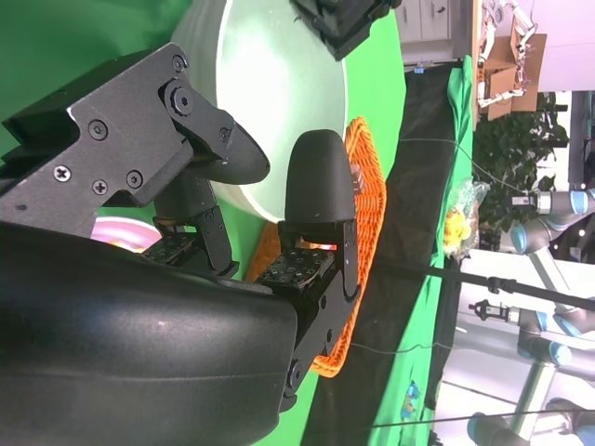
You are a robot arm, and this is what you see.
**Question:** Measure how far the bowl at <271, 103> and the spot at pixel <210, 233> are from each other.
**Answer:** approx. 202mm

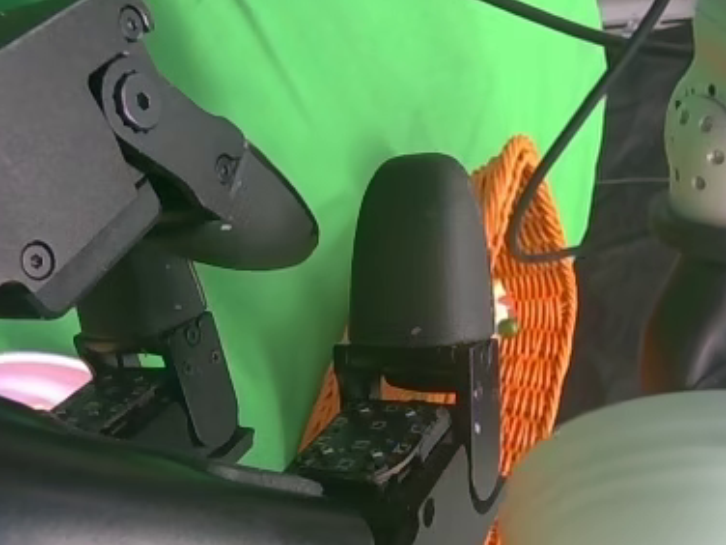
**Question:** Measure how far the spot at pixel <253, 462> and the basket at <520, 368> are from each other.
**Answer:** approx. 246mm

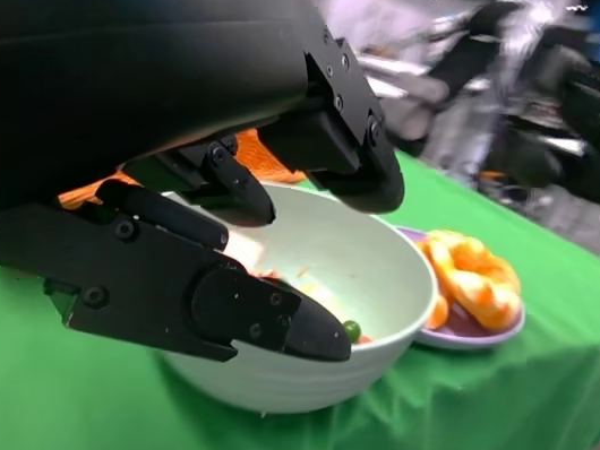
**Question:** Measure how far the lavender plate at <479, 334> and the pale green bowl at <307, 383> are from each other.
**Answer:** approx. 226mm

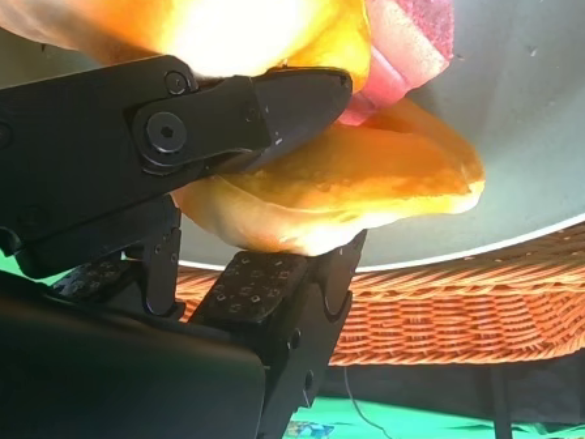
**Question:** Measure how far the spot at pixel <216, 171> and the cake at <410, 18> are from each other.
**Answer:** approx. 75mm

